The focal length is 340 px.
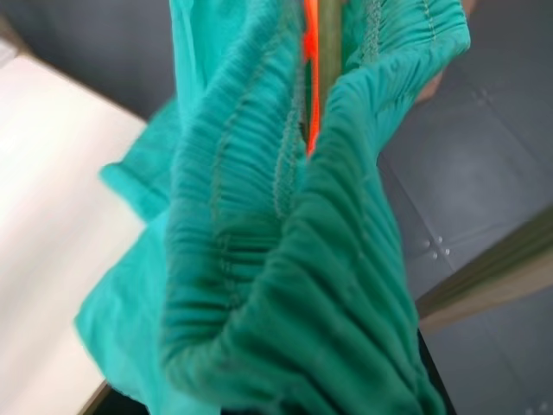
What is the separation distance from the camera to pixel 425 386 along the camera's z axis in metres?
0.09

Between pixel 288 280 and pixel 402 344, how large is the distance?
3.6 cm

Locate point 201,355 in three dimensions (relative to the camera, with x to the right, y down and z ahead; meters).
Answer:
(-0.018, 0.039, 0.089)

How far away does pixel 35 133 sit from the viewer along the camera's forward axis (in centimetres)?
42.5

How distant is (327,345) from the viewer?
87mm

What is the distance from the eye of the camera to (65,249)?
1.159 ft

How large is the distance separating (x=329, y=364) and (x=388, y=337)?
0.02 meters

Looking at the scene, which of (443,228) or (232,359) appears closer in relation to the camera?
(232,359)

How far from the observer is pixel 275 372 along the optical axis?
85mm

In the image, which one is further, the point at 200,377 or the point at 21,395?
the point at 21,395

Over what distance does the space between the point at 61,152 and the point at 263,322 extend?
0.42 meters

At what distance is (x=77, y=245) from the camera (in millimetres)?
354

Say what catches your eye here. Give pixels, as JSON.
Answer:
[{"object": "orange tag", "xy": [314, 97]}, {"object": "wire hanger", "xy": [329, 34]}]

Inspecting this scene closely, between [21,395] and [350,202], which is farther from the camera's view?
[21,395]

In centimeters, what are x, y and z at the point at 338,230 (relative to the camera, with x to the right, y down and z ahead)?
(1.9, 0.6, 9.7)

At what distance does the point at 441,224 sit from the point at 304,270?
1.08 metres

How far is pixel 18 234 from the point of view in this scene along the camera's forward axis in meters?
0.36

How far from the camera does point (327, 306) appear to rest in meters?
0.09
